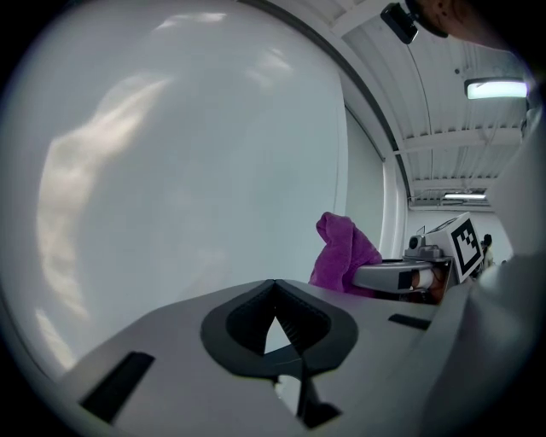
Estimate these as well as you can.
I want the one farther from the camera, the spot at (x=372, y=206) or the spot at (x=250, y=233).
the spot at (x=372, y=206)

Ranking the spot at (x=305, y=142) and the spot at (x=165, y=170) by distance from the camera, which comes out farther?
the spot at (x=305, y=142)

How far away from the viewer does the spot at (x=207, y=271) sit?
0.273 metres

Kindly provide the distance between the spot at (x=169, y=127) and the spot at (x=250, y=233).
0.331 metres

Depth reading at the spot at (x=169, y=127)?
0.213 metres

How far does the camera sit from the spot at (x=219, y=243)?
0.289 metres

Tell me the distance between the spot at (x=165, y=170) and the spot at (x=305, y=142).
0.448 metres

